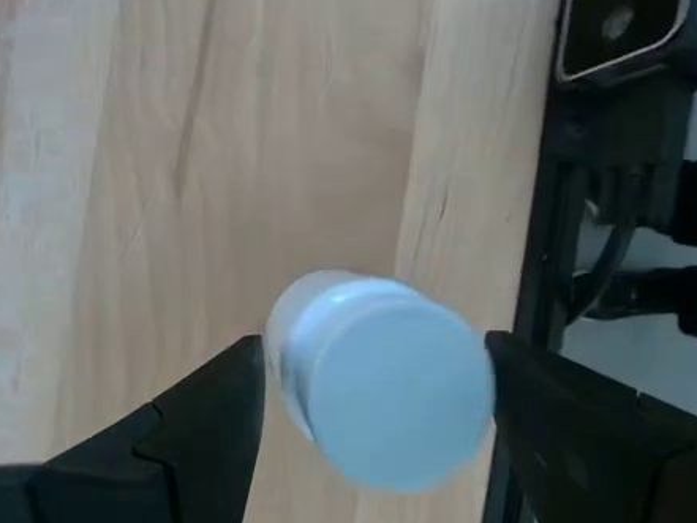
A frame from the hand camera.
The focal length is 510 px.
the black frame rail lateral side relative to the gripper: Right
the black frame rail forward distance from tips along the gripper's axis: 58 millimeters
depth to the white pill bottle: 90 millimeters
